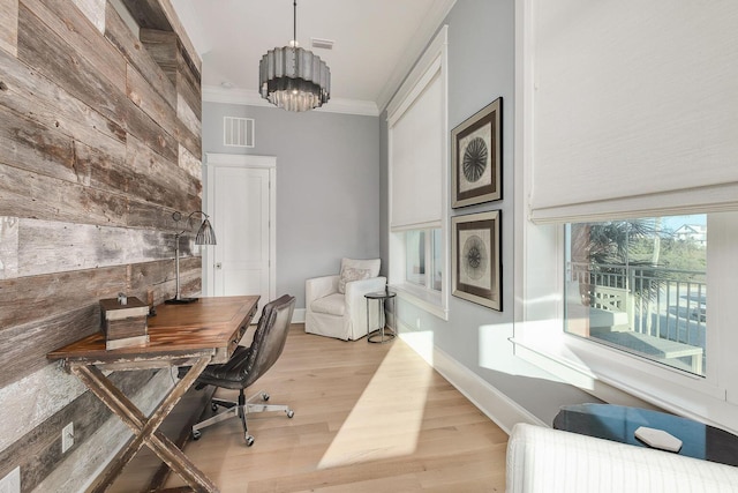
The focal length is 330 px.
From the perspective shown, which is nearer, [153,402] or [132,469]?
[132,469]

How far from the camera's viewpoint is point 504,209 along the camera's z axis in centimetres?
215

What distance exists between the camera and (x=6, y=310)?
113cm

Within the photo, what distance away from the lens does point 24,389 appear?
120 cm

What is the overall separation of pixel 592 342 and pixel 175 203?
2920mm

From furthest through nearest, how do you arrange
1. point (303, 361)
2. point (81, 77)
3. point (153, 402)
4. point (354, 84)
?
point (354, 84) → point (303, 361) → point (153, 402) → point (81, 77)

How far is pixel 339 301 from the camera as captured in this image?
416 cm

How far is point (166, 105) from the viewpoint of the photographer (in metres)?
2.44

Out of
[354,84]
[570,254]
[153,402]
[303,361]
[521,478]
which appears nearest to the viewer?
[521,478]

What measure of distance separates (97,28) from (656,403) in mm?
2958

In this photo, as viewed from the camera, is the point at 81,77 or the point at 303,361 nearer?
the point at 81,77

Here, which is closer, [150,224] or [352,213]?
[150,224]

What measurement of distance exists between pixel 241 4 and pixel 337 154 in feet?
7.47

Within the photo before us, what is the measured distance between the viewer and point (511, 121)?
2.05 meters

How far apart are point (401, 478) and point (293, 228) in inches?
146

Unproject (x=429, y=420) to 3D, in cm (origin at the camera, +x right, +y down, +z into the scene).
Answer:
(41, 117, 223)

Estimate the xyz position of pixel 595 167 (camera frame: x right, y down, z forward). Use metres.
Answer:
(1.00, -0.35, 1.47)

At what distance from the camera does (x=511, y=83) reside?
204 cm

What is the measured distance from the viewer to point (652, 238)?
1.42m

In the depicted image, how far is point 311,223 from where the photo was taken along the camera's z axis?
16.1 ft

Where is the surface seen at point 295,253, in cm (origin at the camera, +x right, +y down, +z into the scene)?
(-107, 10, 487)

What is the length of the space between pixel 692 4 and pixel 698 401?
1350mm

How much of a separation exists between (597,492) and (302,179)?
4717 mm
